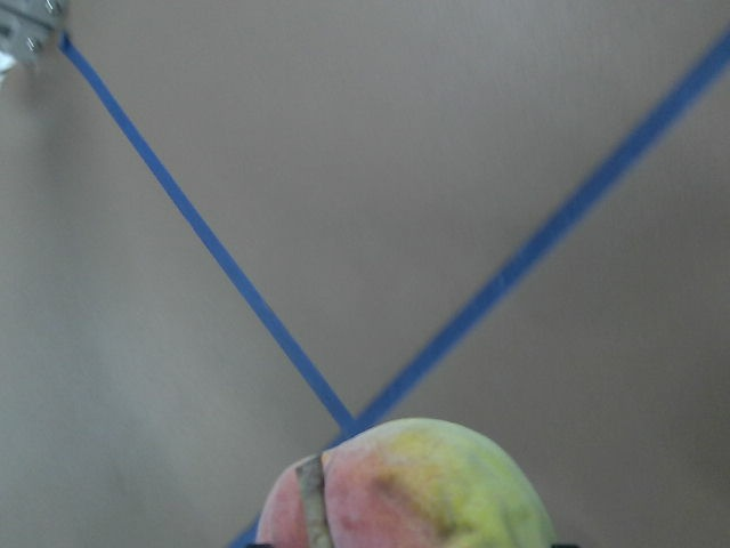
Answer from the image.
(1) Taking depth into account, what's the distance between point (686, 466) and point (175, 99), in cm? Round it.
Solution: That's roughly 34 cm.
(2) Taking depth into account, what's the distance between point (34, 485) and point (460, 55), in cm? Round it.
Solution: That's roughly 44 cm.
(3) Taking depth into account, what's the distance between point (43, 319) and point (478, 119), in cm? Round it.
Solution: That's roughly 36 cm.
(4) Let me know the depth of point (478, 119). I need it in cm. Round it.
Solution: Depth: 25 cm.
(5) Depth to point (175, 99), please. I need it in cm. Round it.
Solution: Looks like 34 cm.
